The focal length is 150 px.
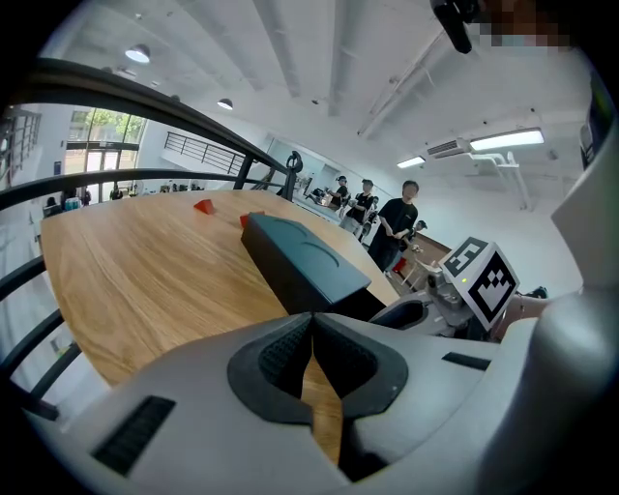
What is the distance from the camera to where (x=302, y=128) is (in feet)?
13.627

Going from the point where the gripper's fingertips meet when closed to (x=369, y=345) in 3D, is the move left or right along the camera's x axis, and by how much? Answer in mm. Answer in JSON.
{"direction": "right", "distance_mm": 20}

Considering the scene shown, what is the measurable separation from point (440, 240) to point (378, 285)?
13.892 feet

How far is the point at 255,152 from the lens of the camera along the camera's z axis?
2.631 feet

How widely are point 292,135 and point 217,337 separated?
18.750 feet

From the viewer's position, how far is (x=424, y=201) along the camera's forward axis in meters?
4.199

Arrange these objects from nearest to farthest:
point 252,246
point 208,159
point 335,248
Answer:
1. point 252,246
2. point 335,248
3. point 208,159

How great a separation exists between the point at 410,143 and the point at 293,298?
5.065 meters

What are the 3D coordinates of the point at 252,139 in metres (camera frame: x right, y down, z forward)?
(-2.052, -3.802, 4.357)

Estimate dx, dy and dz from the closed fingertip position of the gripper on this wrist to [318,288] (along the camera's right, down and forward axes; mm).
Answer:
(2, -3, 57)

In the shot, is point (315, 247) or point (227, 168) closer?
point (315, 247)

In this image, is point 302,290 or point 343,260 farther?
point 343,260

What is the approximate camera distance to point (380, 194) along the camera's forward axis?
4.846 m

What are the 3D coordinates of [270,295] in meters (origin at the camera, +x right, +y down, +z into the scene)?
(-0.060, 0.075, 0.210)

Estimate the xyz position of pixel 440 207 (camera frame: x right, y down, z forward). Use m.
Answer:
(3.898, -1.148, 3.442)

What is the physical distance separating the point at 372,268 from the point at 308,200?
5.505 ft

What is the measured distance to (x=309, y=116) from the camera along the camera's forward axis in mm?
3946

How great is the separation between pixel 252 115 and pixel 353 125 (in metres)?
3.510

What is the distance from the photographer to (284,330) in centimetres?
7.8

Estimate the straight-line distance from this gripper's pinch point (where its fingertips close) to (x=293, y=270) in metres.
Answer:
0.089

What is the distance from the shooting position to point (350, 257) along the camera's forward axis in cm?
57.9

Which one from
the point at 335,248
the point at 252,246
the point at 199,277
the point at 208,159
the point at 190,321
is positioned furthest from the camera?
the point at 208,159

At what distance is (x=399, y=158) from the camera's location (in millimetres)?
4091

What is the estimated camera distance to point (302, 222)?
697mm

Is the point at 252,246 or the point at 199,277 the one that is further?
the point at 252,246

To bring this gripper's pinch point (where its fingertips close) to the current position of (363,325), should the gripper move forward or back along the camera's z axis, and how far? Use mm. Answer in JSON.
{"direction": "back", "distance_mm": 30}

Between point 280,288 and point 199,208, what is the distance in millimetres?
311
